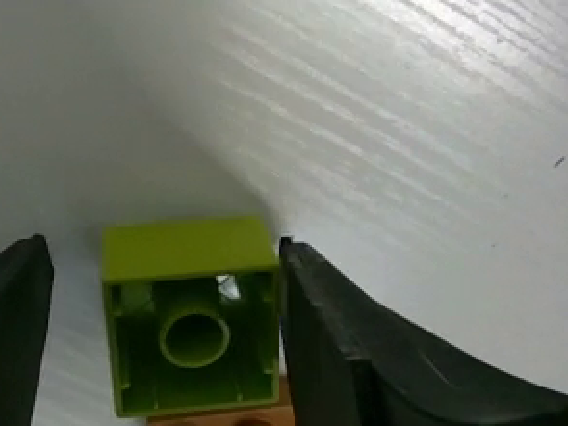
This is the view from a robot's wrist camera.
How much is the distance from point (52, 139) to point (557, 162) (cm)? No need to be exact. Answer in a sentence.

I get 10 centimeters.

Give me the range from the camera to point (52, 139). (Unit: cm) No need to be exact. Tell me briefly.

Roughly 14 centimeters.

distance from camera to point (557, 162) (cm)? No need to be exact. Tell me briefly.

Approximately 16 centimeters.

What distance separates point (151, 216) from the camera (cm)? No need to be exact. Tell me briefly.

Around 15 centimeters.

Determine whether point (29, 249) or point (422, 216) is closer to the camera. Tell me briefly.

Point (29, 249), I think.

